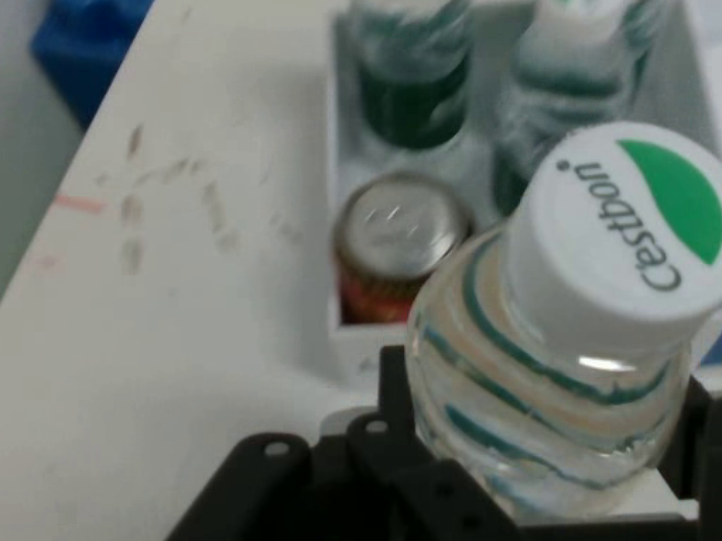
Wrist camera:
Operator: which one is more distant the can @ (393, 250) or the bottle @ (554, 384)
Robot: The can.
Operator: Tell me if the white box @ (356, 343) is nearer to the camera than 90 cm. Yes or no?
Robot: Yes.
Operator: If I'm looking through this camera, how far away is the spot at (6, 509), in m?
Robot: Approx. 0.440 m.
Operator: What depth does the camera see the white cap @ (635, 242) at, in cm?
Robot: Approx. 12.9 cm.
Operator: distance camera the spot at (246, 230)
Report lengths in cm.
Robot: Approx. 49.9 cm.
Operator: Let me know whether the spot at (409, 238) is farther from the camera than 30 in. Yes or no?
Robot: No.
